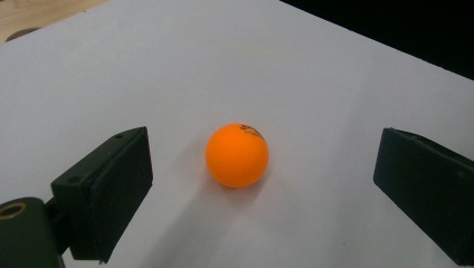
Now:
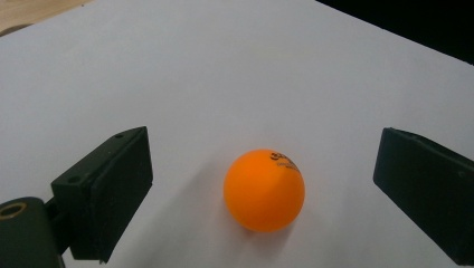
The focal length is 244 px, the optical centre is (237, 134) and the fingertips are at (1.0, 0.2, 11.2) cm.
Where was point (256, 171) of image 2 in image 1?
[229, 138]
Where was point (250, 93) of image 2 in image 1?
[232, 86]
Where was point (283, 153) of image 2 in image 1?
[251, 126]
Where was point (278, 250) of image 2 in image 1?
[249, 204]
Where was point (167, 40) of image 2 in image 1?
[161, 41]
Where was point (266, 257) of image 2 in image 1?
[239, 209]
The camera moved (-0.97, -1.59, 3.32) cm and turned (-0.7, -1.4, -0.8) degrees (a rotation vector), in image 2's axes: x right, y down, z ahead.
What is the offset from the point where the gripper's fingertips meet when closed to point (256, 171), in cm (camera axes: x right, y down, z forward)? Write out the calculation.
In image 1: (229, 138)
Lens distortion: small
Without the rotation = (229, 138) rotated by (0.7, 1.4, 0.8) degrees = (235, 135)
Disparity in y = 135 - 171 = -36 px
Pixels from centre = 135 - 134 = 1 px
Depth = (focal length * move down - pixels from centre * move ahead) / disparity = (244 * (-1.59) - 1 * 3.32) / (-36) = (-387.96 - 3.32) / (-36) = -391.28 / (-36) = 10.9 cm
Right of the camera = (x - centre x) * depth / focal length = (256 - 237) * 10.9 / 244 = 0.8 cm
Down from the camera = (y - centre y) * depth / focal length = (171 - 134) * 10.9 / 244 = 1.7 cm
Offset = (right, down, depth) - fingertips = (0.8, 1.7, 10.9) - (1.0, 0.2, 11.2) = (-0.2, 1.5, -0.3) cm
Would closing now pinch that exact spot? maybe
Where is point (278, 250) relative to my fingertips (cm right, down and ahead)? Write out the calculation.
In image 1: (249, 204)
Lens distortion: small
Without the rotation = (249, 204) rotated by (0.7, 1.4, 0.8) degrees = (254, 201)
Disparity in y = 201 - 250 = -49 px
Pixels from centre = 201 - 134 = 67 px
Depth = (focal length * move down - pixels from centre * move ahead) / disparity = (244 * (-1.59) - 67 * 3.32) / (-49) = (-387.96 - 222.44) / (-49) = -610.4 / (-49) = 12.5 cm
Right of the camera = (x - centre x) * depth / focal length = (278 - 237) * 12.5 / 244 = 2.1 cm
Down from the camera = (y - centre y) * depth / focal length = (250 - 134) * 12.5 / 244 = 5.9 cm
Offset = (right, down, depth) - fingertips = (2.1, 5.9, 12.5) - (1.0, 0.2, 11.2) = (1.1, 5.7, 1.3) cm
Would closing now pinch that exact spot? no
